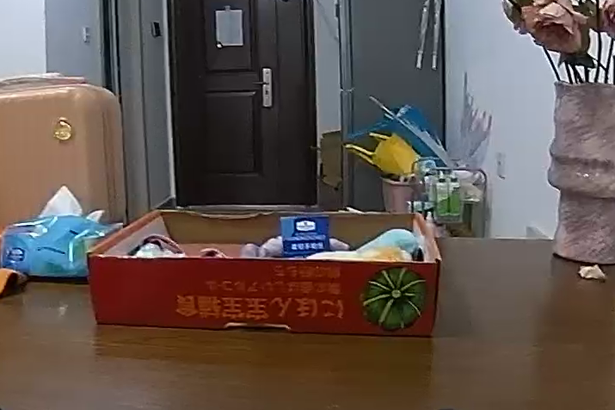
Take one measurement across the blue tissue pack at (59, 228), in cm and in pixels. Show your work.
Physical size ≈ 11.3 cm
Edge pixels: (29, 277), (77, 202)
Size in pixels = √((77 - 29)² + (277 - 202)²) = 89 px
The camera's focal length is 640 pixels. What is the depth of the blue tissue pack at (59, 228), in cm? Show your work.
Depth = focal length × physical size / size in pixels = 640 × 11.3 / 89 = 81.3 cm
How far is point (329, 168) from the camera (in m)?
4.623
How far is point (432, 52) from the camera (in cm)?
312.7
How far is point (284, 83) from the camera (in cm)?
501.7
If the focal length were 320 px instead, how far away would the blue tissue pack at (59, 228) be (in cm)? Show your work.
Depth = focal length × physical size / size in pixels = 320 × 11.3 / 89 = 40.6 cm
